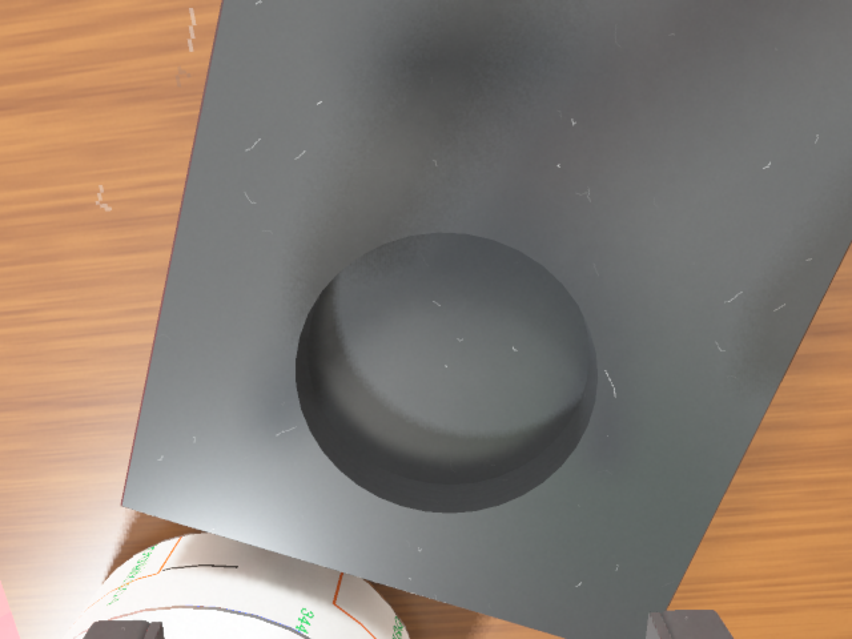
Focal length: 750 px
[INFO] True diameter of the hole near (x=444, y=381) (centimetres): 5
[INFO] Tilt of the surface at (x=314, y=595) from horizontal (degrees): 90
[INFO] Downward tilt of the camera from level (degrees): 72
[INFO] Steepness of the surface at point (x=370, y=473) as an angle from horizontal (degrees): 90
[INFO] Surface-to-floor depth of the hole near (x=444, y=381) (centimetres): 1
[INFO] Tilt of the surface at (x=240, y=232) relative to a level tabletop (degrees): 0
